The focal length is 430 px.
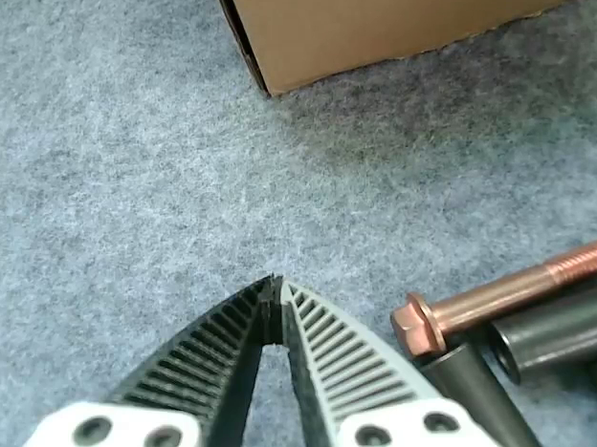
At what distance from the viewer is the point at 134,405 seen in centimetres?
8.0

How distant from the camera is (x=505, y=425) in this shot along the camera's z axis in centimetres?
11.4

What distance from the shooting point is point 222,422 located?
0.277ft

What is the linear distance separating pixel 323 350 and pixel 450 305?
0.048 meters

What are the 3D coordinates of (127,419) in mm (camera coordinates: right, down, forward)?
(-28, 33, 72)

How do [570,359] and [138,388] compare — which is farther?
[570,359]

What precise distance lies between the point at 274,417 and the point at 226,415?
5.1 centimetres

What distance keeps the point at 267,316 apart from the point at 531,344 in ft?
0.240

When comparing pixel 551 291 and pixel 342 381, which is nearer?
pixel 342 381

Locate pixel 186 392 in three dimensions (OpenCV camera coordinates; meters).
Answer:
(-0.022, 0.033, 0.085)

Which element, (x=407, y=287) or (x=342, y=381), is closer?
(x=342, y=381)

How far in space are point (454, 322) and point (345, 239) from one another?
1.67 inches

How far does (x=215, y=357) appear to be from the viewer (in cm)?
9.4

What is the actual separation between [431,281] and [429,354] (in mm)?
26

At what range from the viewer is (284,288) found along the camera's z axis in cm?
12.2

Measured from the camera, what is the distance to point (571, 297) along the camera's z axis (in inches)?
4.97

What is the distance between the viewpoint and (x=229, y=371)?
9.1 centimetres

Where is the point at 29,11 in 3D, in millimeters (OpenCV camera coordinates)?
(-116, -91, 184)

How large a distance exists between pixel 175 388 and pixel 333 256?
0.241ft

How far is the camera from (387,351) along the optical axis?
9.6 cm

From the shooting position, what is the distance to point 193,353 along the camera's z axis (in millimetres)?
95
